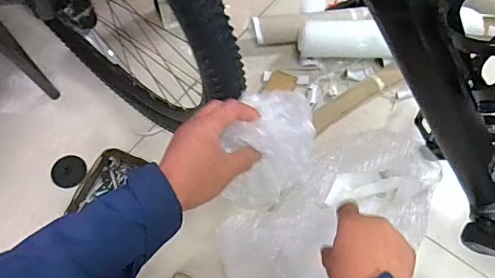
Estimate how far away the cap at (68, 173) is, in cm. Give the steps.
Edge pixels: (50, 171), (86, 171)
Physical size ≈ 7.0 cm
Size in the image = 86 - 50 = 36 px
Focal length ≈ 470 px
Distance from the camera = focal length · physical size / size in the image = 470 · 7.0 / 36 = 91.4 cm
